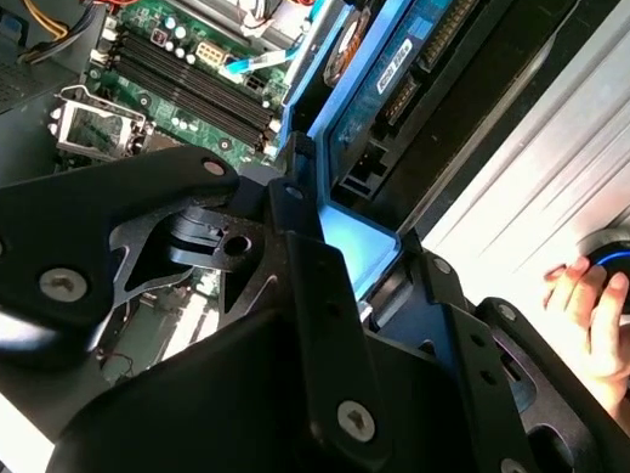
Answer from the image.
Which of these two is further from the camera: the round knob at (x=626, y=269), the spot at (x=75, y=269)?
the round knob at (x=626, y=269)

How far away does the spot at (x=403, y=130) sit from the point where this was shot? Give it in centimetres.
14.0 centimetres

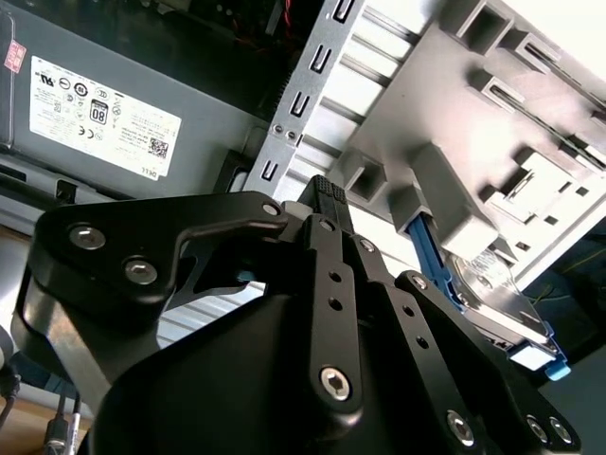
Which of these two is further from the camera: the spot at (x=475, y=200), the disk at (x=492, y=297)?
the spot at (x=475, y=200)

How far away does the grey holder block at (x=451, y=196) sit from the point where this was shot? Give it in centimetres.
27.4 centimetres

